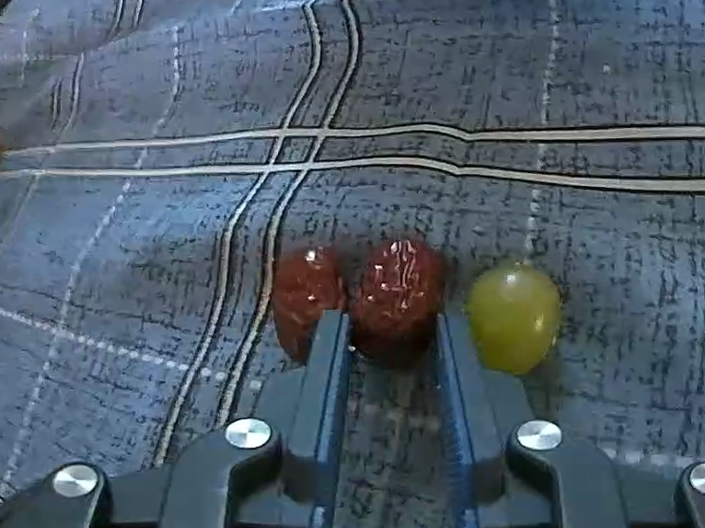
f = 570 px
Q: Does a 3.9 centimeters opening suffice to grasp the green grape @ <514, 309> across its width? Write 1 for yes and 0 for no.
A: 1
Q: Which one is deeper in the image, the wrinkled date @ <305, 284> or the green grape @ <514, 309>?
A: The wrinkled date
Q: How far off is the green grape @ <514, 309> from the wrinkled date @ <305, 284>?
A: Approx. 5 centimeters
